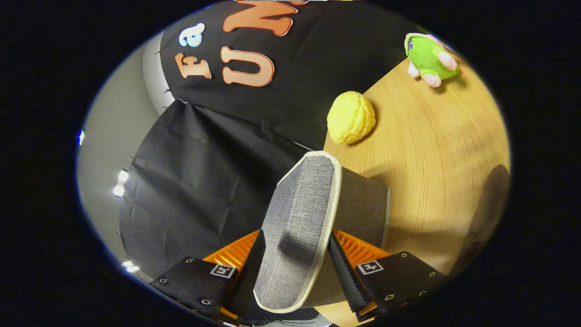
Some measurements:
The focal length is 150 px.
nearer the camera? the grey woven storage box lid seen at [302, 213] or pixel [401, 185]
grey woven storage box lid seen at [302, 213]
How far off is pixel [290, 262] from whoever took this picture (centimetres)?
12.4
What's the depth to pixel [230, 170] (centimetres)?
85.7
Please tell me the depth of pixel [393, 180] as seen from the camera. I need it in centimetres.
24.7
